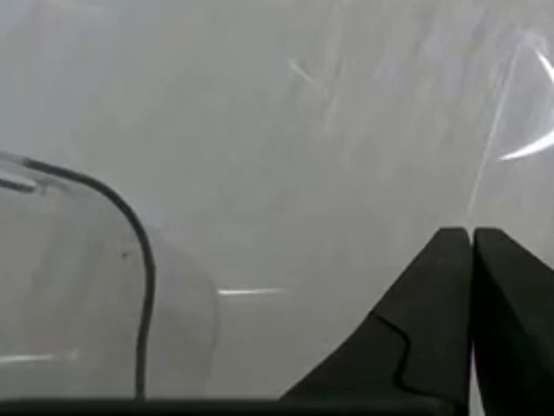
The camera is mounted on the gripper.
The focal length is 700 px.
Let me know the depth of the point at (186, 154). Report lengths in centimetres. 30.2 cm
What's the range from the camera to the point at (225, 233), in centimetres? 29.4 cm
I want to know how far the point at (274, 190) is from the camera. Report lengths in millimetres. 293 mm
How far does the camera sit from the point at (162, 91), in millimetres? 309 mm
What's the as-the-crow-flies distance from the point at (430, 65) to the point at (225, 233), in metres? 0.111 m
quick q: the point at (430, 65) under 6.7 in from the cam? no
